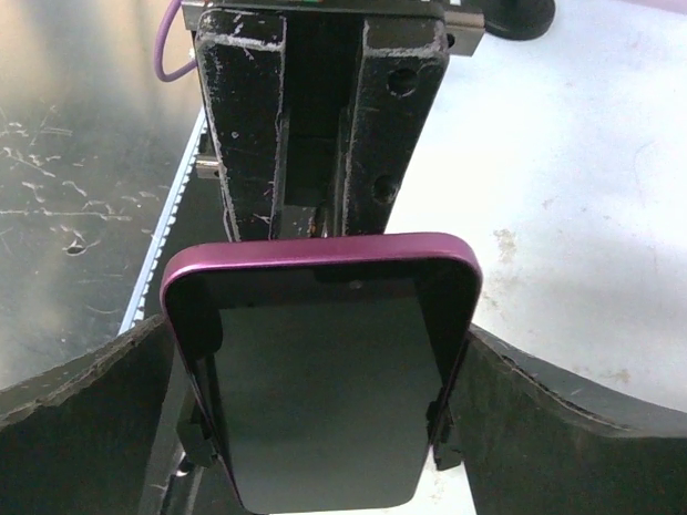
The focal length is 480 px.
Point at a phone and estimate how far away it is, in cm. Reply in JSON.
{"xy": [319, 321], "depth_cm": 11.0}
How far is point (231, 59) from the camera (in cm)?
11.4
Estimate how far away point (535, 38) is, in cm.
55.9
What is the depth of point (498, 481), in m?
0.10
